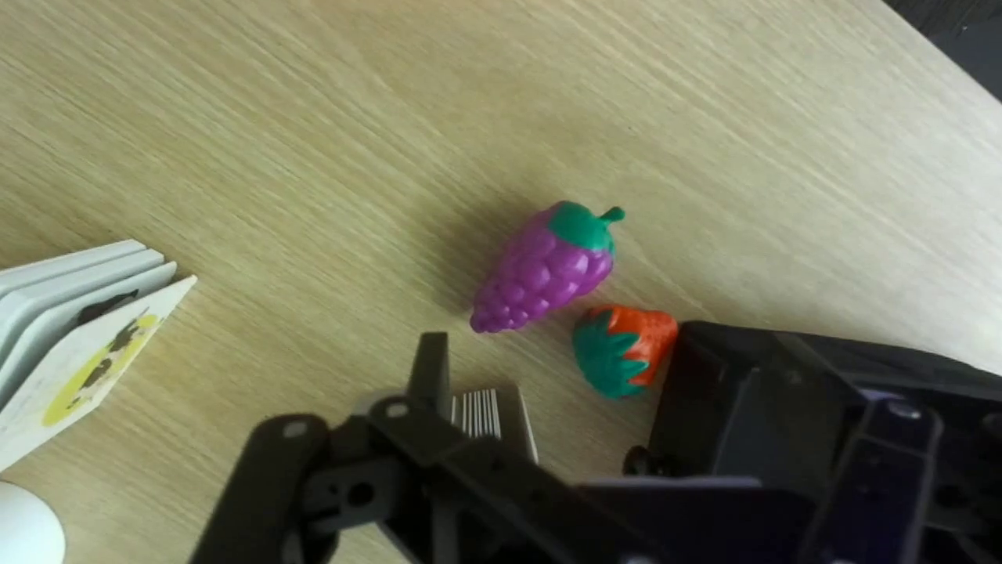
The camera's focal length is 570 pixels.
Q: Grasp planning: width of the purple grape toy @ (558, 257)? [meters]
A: 0.038 m.
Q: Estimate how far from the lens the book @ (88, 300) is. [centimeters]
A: 20.6 cm.
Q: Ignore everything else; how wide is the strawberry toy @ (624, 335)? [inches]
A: 1.7 in.
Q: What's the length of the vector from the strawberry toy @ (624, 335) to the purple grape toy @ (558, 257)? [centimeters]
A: 4.6 cm.
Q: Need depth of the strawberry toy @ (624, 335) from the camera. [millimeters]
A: 250 mm.
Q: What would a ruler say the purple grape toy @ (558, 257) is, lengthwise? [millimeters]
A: 68 mm.
